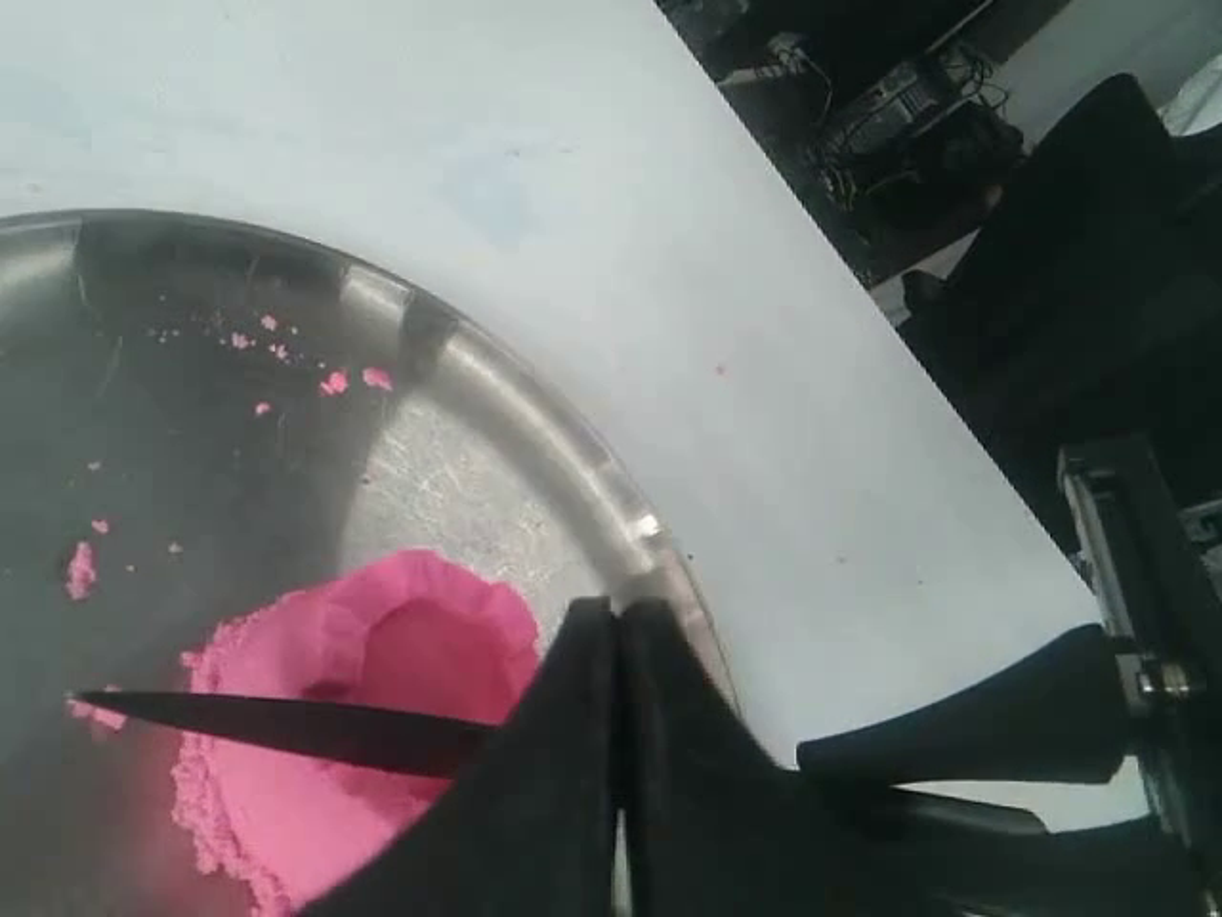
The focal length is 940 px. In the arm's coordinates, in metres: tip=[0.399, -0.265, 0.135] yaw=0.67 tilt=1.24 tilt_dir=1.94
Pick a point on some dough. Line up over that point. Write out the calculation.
Dough: pixel (316, 803)
Spot straight below the gripper: (261, 874)
Gap right in the picture ~ 0.002 m
Gap up in the picture ~ 0.010 m
Picture right, in the arm's axes = (cos(yaw), sin(yaw)) = (cos(0.67), sin(0.67)) = (0.784, 0.621)
Picture up, in the arm's axes = (-sin(yaw), cos(yaw)) = (-0.621, 0.784)
Move = gap right * picture right + gap up * picture up = 0.002 * (0.784, 0.621) + 0.010 * (-0.621, 0.784) = (-0.005, 0.009) m
Target = tip + move = (0.399, -0.265) + (-0.005, 0.009) = (0.394, -0.256) m
Distance to move = sqrt((-0.005)**2 + 0.009**2) = 0.010 m
Lined up to begin with (within 0.02 m)? 0.010 < 0.02, so yes
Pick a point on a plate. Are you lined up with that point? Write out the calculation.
Plate: pixel (495, 392)
Spot straight below the gripper: (261, 874)
Gap right in the picture ~ 0.034 m
Gap up in the picture ~ 0.145 m
Picture right, in the arm's axes = (cos(yaw), sin(yaw)) = (cos(0.67), sin(0.67)) = (0.784, 0.621)
Picture up, in the arm's axes = (-sin(yaw), cos(yaw)) = (-0.621, 0.784)
Move = gap right * picture right + gap up * picture up = 0.034 * (0.784, 0.621) + 0.145 * (-0.621, 0.784) = (-0.063, 0.135) m
Target = tip + move = (0.399, -0.265) + (-0.063, 0.135) = (0.336, -0.130) m
Distance to move = sqrt((-0.063)**2 + 0.135**2) = 0.149 m
Lined up (within 0.02 m)? 0.149 >= 0.02, so no
